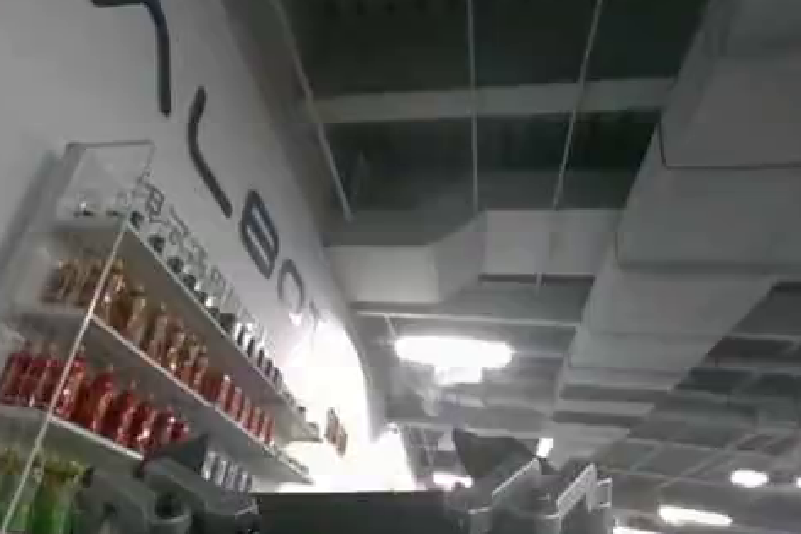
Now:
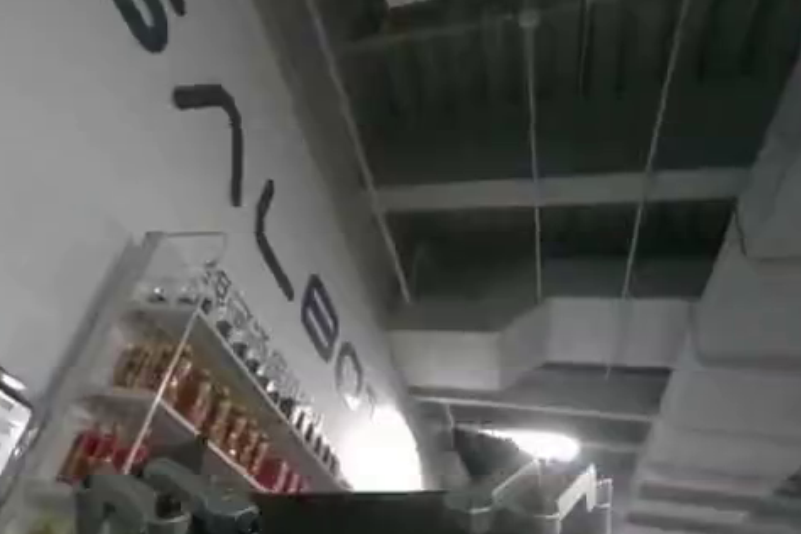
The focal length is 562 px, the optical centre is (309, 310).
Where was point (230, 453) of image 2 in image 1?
[170, 368]
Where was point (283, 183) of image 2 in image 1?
[215, 91]
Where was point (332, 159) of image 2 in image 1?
[266, 66]
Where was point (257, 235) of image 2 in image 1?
[190, 148]
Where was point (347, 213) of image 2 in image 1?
[284, 125]
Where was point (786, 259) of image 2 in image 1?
[701, 168]
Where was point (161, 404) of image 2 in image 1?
[93, 320]
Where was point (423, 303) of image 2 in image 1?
[363, 218]
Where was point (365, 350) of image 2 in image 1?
[307, 266]
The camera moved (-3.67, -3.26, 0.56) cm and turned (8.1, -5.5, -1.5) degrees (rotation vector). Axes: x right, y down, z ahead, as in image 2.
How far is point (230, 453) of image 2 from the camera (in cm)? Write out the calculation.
Match in image 1: (170, 368)
Lens distortion: small
With the camera's turn undone = (170, 368) rotated by (-8.1, 5.5, 1.5) degrees = (221, 445)
Shift in x = 221 − 230 = -9 px, too small to triangulate
Depth ≈ 229.1 cm
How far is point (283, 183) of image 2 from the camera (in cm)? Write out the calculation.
Match in image 1: (215, 91)
Lens distortion: small
With the camera's turn undone = (215, 91) rotated by (-8.1, 5.5, 1.5) degrees = (277, 179)
Shift in x = 277 − 283 = -6 px, too small to triangulate
Depth ≈ 316.5 cm
